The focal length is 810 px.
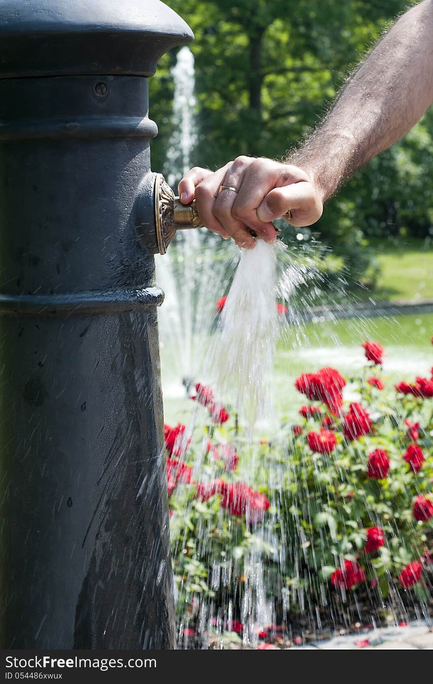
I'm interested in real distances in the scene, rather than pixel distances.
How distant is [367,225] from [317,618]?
11222 mm

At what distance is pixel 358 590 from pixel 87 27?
2177 millimetres

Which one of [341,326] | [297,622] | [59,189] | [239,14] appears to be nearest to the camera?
[59,189]

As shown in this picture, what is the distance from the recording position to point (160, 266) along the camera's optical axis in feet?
30.8

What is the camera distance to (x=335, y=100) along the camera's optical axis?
5.95 feet

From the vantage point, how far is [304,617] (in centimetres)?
271

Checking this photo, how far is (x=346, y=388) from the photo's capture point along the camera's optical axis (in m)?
5.09

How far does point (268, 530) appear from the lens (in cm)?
280

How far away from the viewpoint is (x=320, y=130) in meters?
1.66

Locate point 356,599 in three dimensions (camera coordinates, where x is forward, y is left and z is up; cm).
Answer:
(279, -48, -88)

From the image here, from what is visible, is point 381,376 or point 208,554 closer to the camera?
point 208,554

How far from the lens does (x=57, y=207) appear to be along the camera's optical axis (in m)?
1.32

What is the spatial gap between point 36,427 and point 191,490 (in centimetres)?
160

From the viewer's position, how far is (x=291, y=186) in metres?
1.32

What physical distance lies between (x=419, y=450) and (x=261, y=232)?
1.70 meters

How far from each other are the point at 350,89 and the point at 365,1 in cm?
1125

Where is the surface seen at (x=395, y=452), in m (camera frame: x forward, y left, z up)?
(3.08, -0.68, -0.42)

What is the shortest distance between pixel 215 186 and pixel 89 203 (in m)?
0.21

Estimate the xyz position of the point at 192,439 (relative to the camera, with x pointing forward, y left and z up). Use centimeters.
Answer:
(309, 9, -37)

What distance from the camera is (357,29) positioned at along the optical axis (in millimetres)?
12094

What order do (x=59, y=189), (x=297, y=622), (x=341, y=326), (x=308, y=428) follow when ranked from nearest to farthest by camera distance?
(x=59, y=189) < (x=297, y=622) < (x=308, y=428) < (x=341, y=326)

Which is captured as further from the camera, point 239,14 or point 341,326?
point 239,14

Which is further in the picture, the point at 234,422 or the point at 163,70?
the point at 163,70
